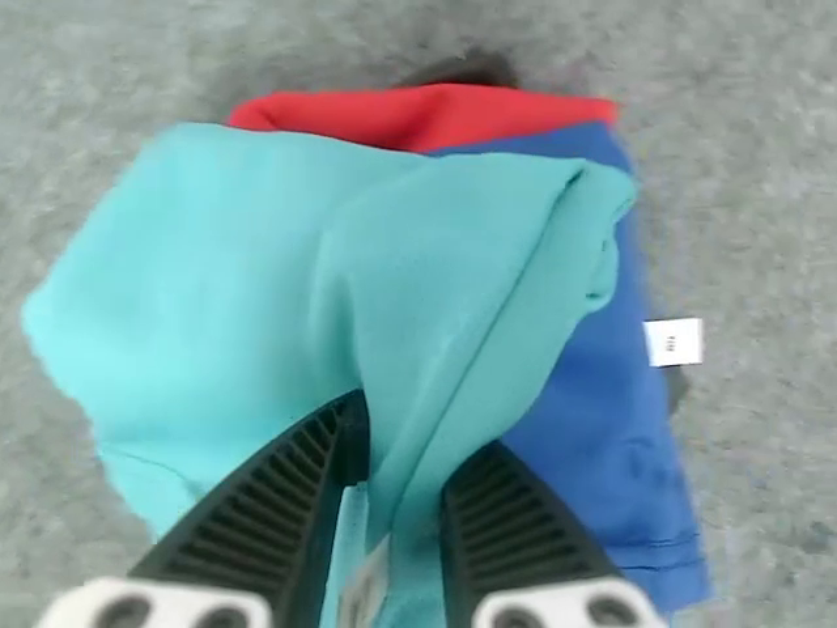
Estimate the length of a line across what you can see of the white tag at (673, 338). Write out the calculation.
Real size ≈ 1.8 cm
Opposite edges: (673, 320), (675, 365)
Size in pixels = √((675 − 673)² + (365 − 320)²) = 45 px
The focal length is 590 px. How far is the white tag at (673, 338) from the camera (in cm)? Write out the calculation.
Depth = focal length × real size ÷ size in pixels = 590 × 1.8 ÷ 45 = 23.6 cm
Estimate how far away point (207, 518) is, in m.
0.090
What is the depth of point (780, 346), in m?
0.236
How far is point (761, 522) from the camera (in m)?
0.233
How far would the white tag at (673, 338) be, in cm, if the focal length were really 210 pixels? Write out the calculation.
Depth = focal length × real size ÷ size in pixels = 210 × 1.8 ÷ 45 = 8.4 cm
